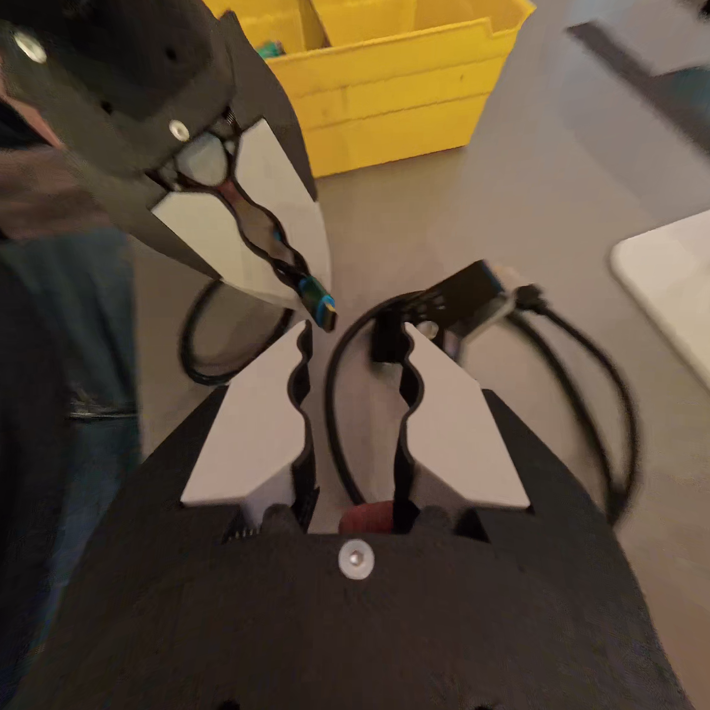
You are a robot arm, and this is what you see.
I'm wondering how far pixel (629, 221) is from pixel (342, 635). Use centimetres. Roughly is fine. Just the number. 39
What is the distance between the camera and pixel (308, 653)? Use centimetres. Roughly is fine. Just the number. 4
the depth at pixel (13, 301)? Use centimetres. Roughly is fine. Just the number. 24
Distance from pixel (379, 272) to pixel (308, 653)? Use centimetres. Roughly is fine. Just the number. 25
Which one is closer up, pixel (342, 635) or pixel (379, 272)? pixel (342, 635)
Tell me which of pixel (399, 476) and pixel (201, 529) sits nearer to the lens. pixel (201, 529)
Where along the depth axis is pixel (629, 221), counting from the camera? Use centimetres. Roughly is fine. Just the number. 28
